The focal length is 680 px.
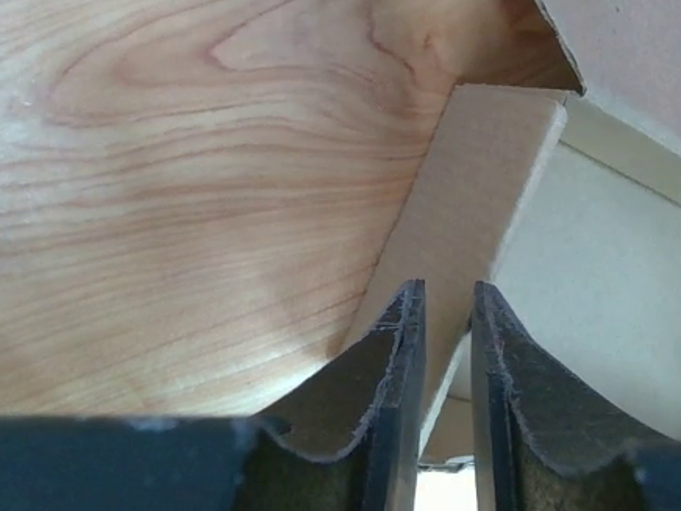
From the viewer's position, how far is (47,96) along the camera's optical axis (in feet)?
0.517

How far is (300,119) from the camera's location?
17.5cm

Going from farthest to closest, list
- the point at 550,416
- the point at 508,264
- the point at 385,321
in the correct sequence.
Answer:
the point at 508,264, the point at 385,321, the point at 550,416

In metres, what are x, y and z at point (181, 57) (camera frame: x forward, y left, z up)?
(0.162, 0.036, 0.046)

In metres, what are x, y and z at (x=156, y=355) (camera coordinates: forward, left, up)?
(0.186, 0.046, -0.025)

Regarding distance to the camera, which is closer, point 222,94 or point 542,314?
point 222,94

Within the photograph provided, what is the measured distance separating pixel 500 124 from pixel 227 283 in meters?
0.082

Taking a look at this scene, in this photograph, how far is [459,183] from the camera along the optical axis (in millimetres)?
165

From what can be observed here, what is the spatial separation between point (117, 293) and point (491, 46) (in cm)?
11.8

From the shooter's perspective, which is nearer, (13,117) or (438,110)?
(13,117)

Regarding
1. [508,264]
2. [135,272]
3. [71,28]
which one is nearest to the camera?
[71,28]

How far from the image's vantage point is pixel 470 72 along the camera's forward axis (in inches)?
7.26

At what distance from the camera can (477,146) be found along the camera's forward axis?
16.2cm

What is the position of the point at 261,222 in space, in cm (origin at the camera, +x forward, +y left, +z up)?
(18.2, 2.0, 0.9)

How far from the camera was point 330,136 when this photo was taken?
0.179 metres

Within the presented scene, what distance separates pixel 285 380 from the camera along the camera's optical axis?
0.200m

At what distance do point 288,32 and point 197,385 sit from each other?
0.096m

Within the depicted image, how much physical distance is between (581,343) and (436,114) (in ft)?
0.331

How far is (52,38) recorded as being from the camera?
0.154m

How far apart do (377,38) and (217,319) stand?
0.085 m

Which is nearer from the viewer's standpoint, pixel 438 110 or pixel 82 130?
pixel 82 130

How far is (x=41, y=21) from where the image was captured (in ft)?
0.499

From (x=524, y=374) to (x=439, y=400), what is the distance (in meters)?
0.059
